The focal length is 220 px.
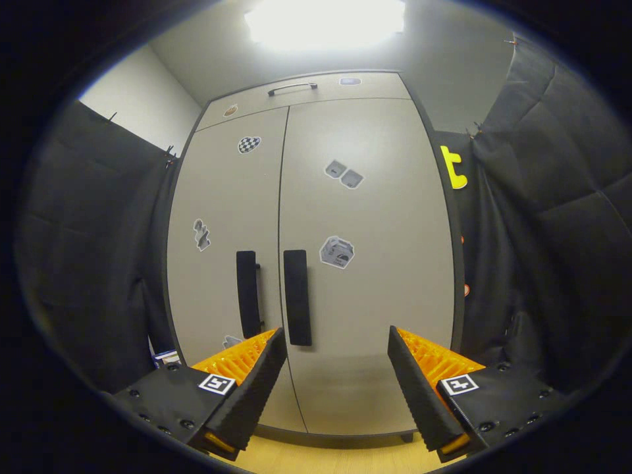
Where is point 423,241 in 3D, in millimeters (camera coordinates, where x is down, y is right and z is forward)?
(7, 142, 256)

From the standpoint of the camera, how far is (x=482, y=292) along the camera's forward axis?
669 mm

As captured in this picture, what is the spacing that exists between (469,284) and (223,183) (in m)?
0.950

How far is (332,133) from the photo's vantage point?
316 mm

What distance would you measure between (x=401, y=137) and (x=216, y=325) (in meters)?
0.465

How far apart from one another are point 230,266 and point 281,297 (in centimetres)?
9.8

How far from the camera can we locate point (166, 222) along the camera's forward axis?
35.8 cm

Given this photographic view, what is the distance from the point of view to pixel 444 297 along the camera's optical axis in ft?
0.775

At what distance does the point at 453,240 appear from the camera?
0.245 metres

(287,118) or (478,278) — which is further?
(478,278)

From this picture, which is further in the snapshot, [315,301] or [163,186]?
[163,186]

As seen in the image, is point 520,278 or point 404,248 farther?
point 520,278

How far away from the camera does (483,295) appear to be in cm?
66.1

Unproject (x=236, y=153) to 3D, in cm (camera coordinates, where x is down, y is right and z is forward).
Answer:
(-17.4, -15.1, 34.9)

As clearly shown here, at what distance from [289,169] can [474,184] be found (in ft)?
2.943

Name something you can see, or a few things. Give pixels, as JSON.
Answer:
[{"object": "table", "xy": [338, 457]}]

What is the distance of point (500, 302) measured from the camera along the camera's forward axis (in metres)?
0.603

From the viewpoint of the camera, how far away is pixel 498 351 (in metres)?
0.542
